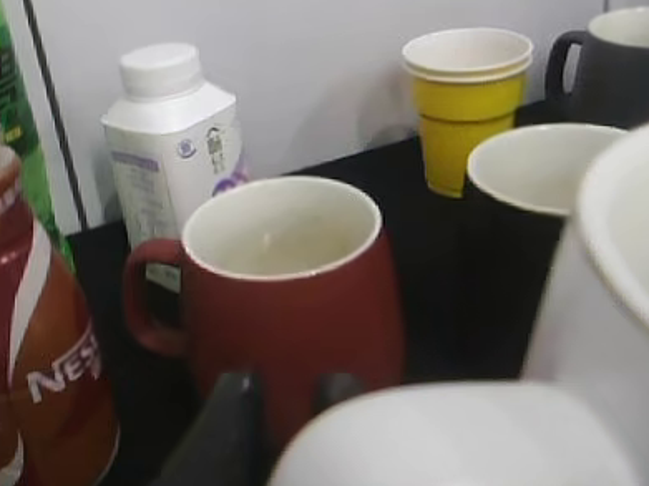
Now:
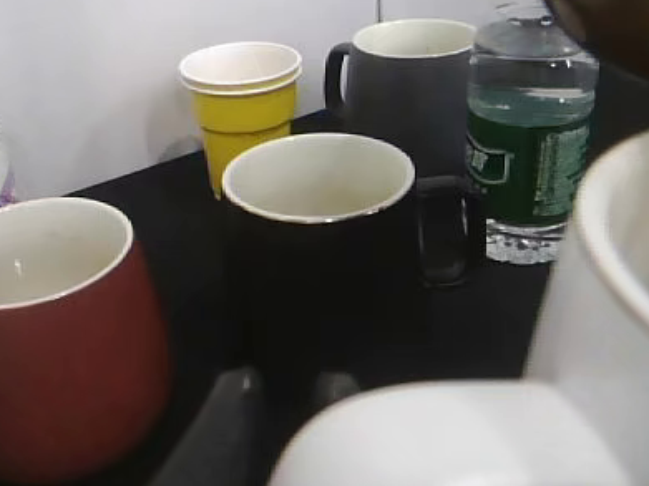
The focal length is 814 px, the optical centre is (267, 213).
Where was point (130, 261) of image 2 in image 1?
[379, 243]
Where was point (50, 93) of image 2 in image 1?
[273, 76]
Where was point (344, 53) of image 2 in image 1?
[572, 42]
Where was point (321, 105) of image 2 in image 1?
[541, 96]
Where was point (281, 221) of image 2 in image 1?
[533, 212]
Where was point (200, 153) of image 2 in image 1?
[412, 141]
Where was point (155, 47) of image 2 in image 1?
[375, 32]
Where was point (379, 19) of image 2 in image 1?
[606, 7]
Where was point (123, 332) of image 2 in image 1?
[369, 313]
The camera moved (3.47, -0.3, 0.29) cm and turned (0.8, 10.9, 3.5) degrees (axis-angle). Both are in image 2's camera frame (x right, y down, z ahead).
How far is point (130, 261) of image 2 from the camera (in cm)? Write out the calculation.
In image 1: (379, 243)
Lens distortion: small
Without the rotation = (379, 243) rotated by (-0.8, -10.9, -3.5) degrees = (225, 252)
Shift in x = 225 - 130 = 95 px
Pixels from centre = 225 - 267 = -42 px
Depth = (focal length × move right - pixels from centre × move ahead) / shift = (814 × 3.47 - (-42) × 0.29) / 95 = (2824.58 - (-12.18)) / 95 = 2836.76 / 95 = 29.9 cm
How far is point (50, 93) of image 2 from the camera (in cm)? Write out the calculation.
In image 1: (273, 76)
Lens distortion: small
Without the rotation = (273, 76) rotated by (-0.8, -10.9, -3.5) degrees = (108, 90)
Shift in x = 108 - 50 = 58 px
Pixels from centre = 108 - 267 = -159 px
Depth = (focal length × move right - pixels from centre × move ahead) / shift = (814 × 3.47 - (-159) × 0.29) / 58 = (2824.58 - (-46.11)) / 58 = 2870.69 / 58 = 49.5 cm
